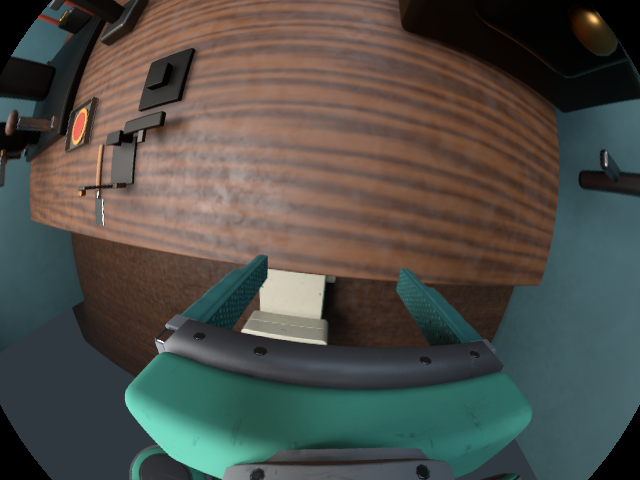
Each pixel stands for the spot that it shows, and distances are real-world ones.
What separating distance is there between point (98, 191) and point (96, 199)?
4.7 cm

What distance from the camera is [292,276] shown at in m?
1.11

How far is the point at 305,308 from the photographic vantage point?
1.15m

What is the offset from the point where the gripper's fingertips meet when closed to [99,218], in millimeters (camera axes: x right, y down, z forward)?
(-829, -112, 297)

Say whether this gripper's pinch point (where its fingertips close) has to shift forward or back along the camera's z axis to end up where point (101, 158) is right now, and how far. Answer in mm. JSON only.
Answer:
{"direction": "forward", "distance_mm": 244}

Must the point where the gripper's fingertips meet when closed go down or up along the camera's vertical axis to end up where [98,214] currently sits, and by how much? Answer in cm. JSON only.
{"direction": "up", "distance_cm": 12.7}

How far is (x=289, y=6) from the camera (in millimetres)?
345

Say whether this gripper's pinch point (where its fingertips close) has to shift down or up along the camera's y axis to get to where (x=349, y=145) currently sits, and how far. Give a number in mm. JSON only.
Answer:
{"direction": "up", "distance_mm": 236}

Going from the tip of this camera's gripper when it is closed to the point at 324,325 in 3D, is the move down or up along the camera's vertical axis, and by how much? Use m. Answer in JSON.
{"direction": "down", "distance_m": 0.426}

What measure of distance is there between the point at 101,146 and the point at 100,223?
0.28 metres

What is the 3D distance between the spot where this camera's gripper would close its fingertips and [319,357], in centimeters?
14.1

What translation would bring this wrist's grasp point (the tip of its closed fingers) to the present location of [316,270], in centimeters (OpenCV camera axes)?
(-2.1, 3.8, 29.2)

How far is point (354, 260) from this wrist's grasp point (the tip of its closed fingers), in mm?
290

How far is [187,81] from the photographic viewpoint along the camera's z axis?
15.98 inches

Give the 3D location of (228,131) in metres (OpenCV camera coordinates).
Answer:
(-0.216, -0.256, 0.437)

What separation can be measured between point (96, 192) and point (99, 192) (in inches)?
0.61

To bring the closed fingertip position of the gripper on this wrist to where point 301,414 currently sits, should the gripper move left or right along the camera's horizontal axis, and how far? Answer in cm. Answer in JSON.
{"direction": "left", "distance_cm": 1.8}

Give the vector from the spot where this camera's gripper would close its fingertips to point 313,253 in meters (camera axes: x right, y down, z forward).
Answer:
(-0.028, -0.002, 0.284)

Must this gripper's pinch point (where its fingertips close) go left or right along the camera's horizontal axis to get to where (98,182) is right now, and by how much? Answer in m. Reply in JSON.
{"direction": "left", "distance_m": 0.807}

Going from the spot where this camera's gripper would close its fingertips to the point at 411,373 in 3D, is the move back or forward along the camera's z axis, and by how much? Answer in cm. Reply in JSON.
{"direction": "back", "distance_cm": 14.8}
